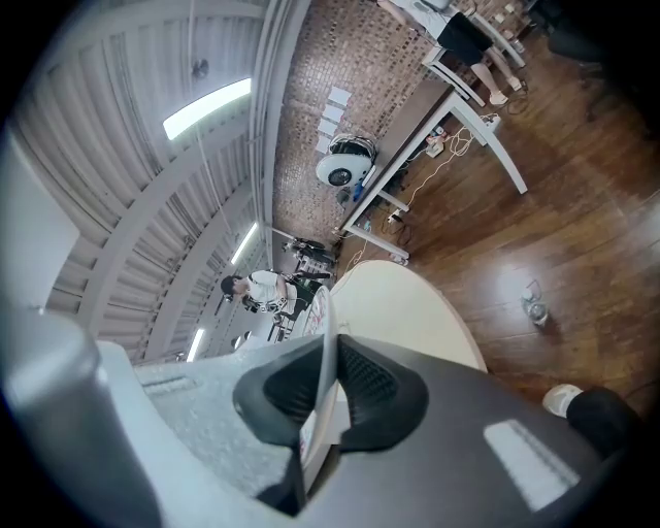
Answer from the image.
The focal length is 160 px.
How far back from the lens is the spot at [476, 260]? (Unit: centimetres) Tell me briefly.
In camera coordinates, the spot at [476, 260] has a depth of 75.9 centimetres.

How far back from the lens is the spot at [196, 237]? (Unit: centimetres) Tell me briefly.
In camera coordinates, the spot at [196, 237] has a depth of 226.7 centimetres.

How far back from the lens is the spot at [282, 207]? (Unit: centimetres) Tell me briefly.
In camera coordinates, the spot at [282, 207] has a depth of 398.9 centimetres.

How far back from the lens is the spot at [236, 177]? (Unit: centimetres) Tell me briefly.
In camera coordinates, the spot at [236, 177] has a depth of 270.4 centimetres.

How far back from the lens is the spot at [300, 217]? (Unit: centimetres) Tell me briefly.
In camera coordinates, the spot at [300, 217] has a depth of 413.0 centimetres.

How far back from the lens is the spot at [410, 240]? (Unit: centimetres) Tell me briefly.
In camera coordinates, the spot at [410, 240] has a depth of 148.7 centimetres.

